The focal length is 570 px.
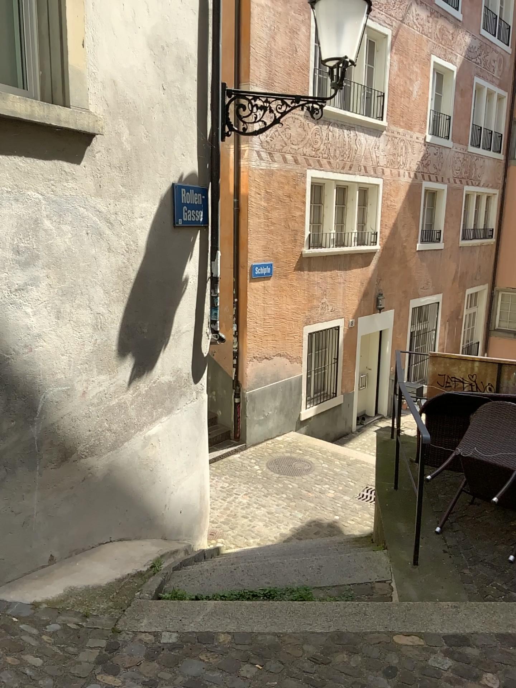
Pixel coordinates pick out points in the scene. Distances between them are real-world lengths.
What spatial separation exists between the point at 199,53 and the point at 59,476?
3217 millimetres

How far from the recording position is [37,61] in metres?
3.02

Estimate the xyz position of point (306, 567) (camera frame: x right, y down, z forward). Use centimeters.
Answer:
(30, 143, 363)

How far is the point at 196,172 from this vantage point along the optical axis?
436 centimetres

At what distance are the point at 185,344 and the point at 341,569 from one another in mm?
2044

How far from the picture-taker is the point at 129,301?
150 inches

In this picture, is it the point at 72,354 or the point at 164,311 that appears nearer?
the point at 72,354

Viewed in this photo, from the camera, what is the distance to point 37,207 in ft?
9.67

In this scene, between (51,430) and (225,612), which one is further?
(51,430)

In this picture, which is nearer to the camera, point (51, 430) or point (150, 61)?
point (51, 430)

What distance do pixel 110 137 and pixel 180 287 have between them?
126 cm

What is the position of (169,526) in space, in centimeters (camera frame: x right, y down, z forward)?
(-71, 145, 450)

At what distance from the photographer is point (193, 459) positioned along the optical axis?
4.84 m

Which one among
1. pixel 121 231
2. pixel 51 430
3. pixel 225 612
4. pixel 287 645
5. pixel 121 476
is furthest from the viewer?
pixel 121 476

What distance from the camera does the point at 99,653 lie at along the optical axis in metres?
2.58

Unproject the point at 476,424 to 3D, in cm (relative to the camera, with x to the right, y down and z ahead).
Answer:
(155, 59, 409)

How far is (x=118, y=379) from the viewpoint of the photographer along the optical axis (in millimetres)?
3785

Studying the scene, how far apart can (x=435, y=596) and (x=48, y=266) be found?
2.80 meters

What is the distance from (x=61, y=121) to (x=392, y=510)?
347 centimetres

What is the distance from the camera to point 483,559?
12.0 ft

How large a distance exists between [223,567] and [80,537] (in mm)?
933

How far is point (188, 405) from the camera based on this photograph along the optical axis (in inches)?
185

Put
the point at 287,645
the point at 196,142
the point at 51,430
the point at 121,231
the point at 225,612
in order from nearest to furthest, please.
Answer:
the point at 287,645
the point at 225,612
the point at 51,430
the point at 121,231
the point at 196,142
